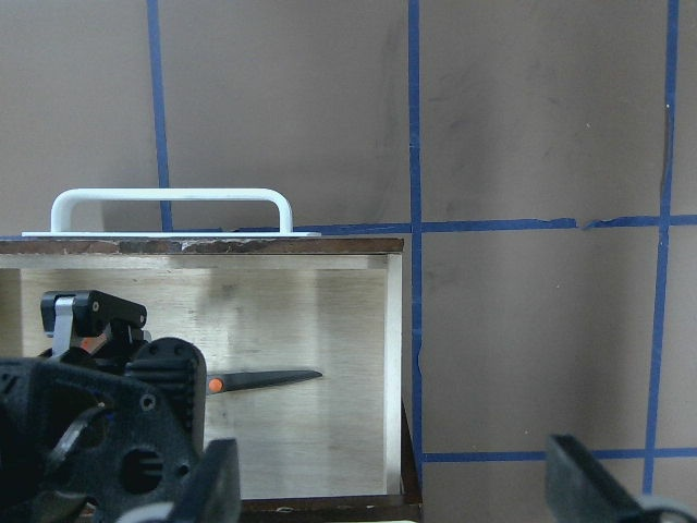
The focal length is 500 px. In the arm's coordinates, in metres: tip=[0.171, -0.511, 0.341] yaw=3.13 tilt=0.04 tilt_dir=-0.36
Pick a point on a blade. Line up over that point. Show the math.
Blade: pixel (231, 381)
Where the gripper would land: (378, 314)
Offset right in the picture ~ -0.114 m
Offset up in the picture ~ -0.050 m
Picture right, in the arm's axes = (cos(yaw), sin(yaw)) = (cos(3.13), sin(3.13)) = (-1.000, 0.012)
Picture up, in the arm's axes = (-sin(yaw), cos(yaw)) = (-0.012, -1.000)
Move = offset right * picture right + offset up * picture up = -0.114 * (-1.000, 0.012) + (-0.050) * (-0.012, -1.000) = (0.115, 0.049) m
Goal = tip + move = (0.171, -0.511) + (0.115, 0.049) = (0.286, -0.462) m
Distance to move = sqrt(0.115**2 + 0.049**2) = 0.125 m
Lined up before moving (within 0.02 m)? 0.125 >= 0.02, so no
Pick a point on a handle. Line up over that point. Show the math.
Handle: pixel (69, 198)
Where the gripper would land: (378, 314)
Offset right in the picture ~ -0.214 m
Offset up in the picture ~ 0.091 m
Picture right, in the arm's axes = (cos(yaw), sin(yaw)) = (cos(3.13), sin(3.13)) = (-1.000, 0.012)
Picture up, in the arm's axes = (-sin(yaw), cos(yaw)) = (-0.012, -1.000)
Move = offset right * picture right + offset up * picture up = -0.214 * (-1.000, 0.012) + 0.091 * (-0.012, -1.000) = (0.213, -0.094) m
Goal = tip + move = (0.171, -0.511) + (0.213, -0.094) = (0.384, -0.605) m
Distance to move = sqrt(0.213**2 + (-0.094)**2) = 0.233 m
Lined up before moving (within 0.02 m)? 0.233 >= 0.02, so no
